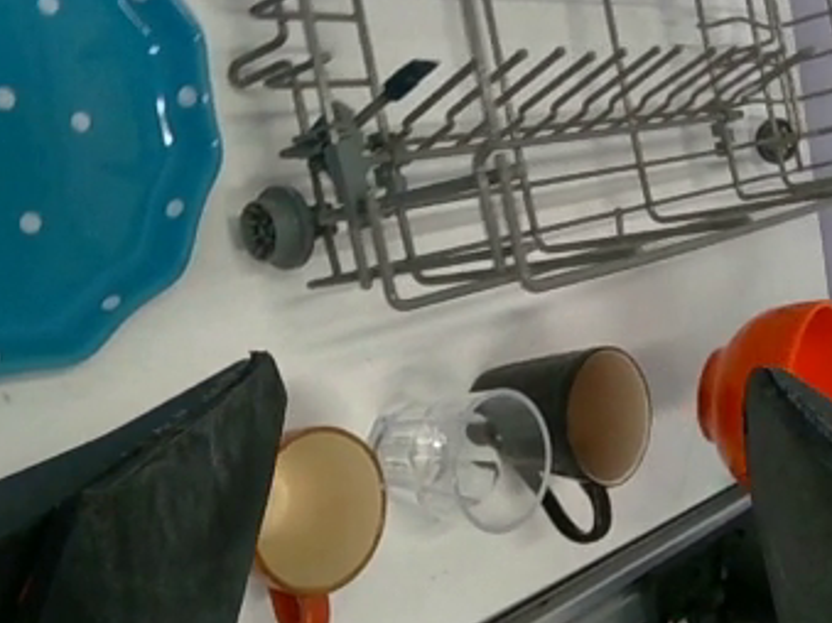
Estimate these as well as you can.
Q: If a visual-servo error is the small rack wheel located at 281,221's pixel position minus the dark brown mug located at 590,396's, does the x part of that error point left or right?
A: left
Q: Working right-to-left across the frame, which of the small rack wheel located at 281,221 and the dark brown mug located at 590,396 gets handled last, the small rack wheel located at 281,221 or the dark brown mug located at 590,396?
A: the small rack wheel
